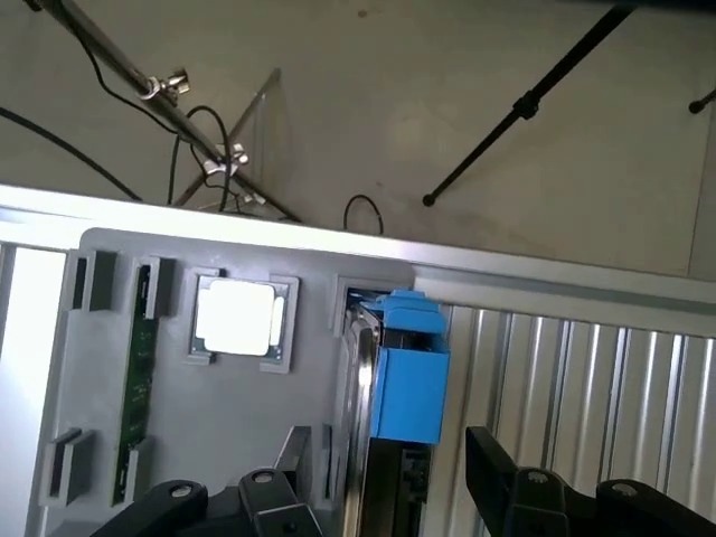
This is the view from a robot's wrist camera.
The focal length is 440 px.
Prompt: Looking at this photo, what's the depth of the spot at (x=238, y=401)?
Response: about 270 mm

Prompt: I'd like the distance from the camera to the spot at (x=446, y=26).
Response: about 1137 mm

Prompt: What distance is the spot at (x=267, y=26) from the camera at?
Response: about 1111 mm

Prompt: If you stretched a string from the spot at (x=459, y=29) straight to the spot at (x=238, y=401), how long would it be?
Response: about 1175 mm

